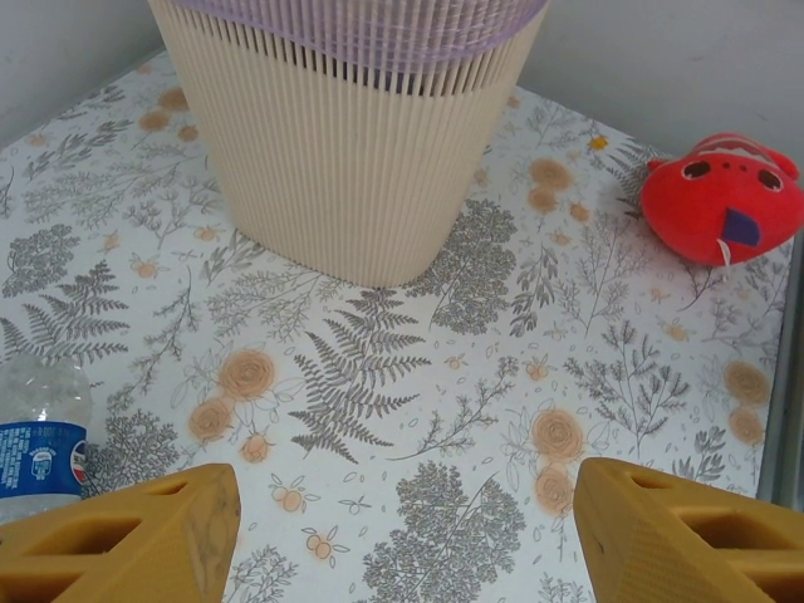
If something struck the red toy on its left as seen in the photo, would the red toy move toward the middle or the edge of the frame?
the edge
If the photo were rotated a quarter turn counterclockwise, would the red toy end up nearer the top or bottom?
top
